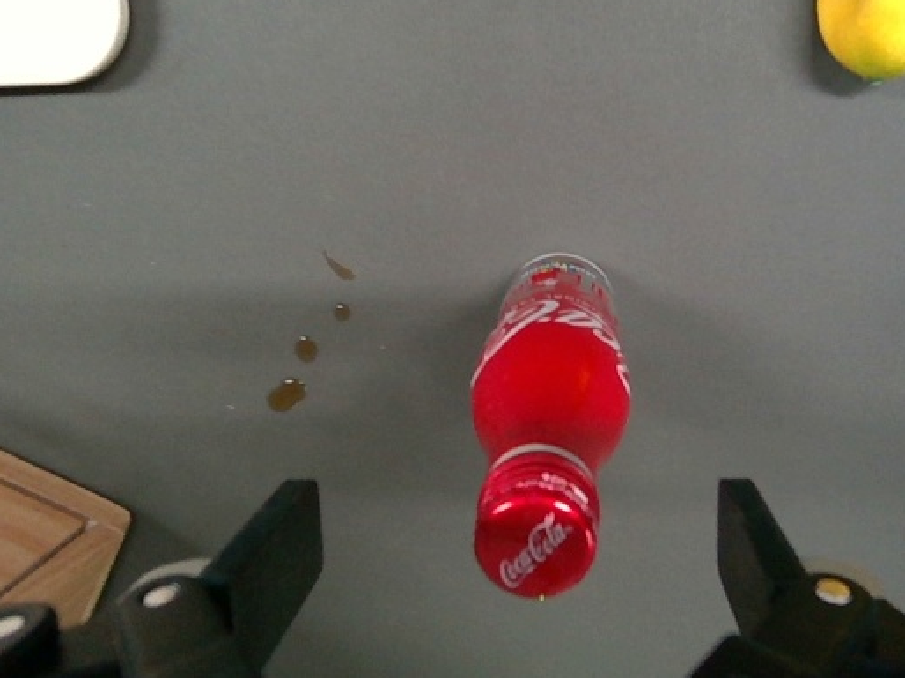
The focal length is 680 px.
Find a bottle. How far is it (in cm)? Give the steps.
Pixel: (551, 391)
Endpoints: (476, 426), (625, 426)
Size in the image = 625 - 476 = 149 px
Real size: about 4.4 cm
Distance from the camera = focal length * real size / size in the image = 680 * 4.4 / 149 = 20.1 cm
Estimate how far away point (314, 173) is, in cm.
31.4
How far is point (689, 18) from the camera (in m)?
0.296
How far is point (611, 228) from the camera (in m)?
0.316
